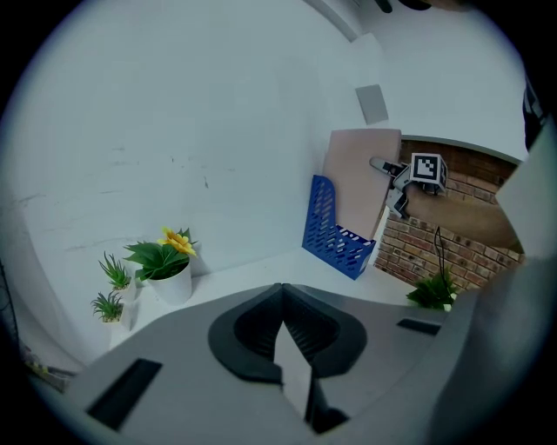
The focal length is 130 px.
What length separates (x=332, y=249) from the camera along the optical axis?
440 mm

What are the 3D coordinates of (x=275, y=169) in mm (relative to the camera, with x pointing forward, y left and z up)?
(382, 12, 157)

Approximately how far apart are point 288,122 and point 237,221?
34.6 centimetres

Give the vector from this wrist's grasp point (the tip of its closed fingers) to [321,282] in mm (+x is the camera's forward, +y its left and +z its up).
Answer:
(260, -120, -135)

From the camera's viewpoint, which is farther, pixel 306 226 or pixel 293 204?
pixel 306 226

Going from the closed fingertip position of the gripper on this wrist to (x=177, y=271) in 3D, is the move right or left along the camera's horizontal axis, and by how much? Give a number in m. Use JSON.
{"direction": "left", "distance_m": 0.231}

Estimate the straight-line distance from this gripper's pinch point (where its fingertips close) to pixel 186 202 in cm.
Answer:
29.6

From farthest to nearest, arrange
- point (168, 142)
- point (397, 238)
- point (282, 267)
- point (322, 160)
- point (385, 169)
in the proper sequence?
point (397, 238) → point (322, 160) → point (282, 267) → point (385, 169) → point (168, 142)

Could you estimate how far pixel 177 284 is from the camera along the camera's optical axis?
217 mm

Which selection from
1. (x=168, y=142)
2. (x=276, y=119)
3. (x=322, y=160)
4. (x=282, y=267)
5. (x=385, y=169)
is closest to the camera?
(x=168, y=142)

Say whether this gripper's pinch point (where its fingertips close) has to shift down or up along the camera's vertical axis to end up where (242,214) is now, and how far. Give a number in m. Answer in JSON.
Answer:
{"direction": "up", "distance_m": 0.072}

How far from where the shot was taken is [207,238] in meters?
0.326

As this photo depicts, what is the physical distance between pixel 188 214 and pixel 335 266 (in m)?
0.481

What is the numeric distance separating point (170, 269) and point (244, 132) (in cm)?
36.8

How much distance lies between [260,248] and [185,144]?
365 millimetres

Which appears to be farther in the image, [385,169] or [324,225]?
[324,225]

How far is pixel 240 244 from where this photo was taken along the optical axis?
0.390 m

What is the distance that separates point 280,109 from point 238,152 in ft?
0.645

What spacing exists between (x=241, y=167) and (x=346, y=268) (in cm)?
45.1

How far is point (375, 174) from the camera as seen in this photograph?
306 millimetres

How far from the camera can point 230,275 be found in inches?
14.19

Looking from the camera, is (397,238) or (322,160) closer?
(322,160)

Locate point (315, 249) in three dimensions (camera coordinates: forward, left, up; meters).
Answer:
(0.504, -0.143, -0.113)

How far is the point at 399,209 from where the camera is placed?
24.1 cm

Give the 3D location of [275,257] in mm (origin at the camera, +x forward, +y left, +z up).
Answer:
(479, 15, -139)

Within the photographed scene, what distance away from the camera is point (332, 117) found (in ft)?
1.494

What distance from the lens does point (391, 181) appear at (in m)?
0.274
